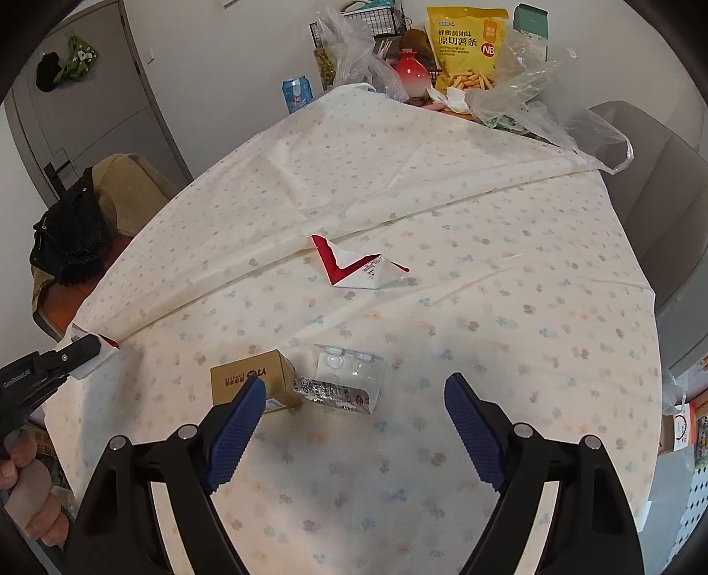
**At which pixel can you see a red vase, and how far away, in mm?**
(x=412, y=75), 456 mm

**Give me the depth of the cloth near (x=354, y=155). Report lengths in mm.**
338 mm

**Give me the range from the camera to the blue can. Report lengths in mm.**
474 mm

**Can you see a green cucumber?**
no

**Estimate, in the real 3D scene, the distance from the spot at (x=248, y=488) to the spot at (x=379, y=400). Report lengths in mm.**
97 mm

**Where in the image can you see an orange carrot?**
orange carrot not found

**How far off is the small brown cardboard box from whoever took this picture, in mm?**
137 mm

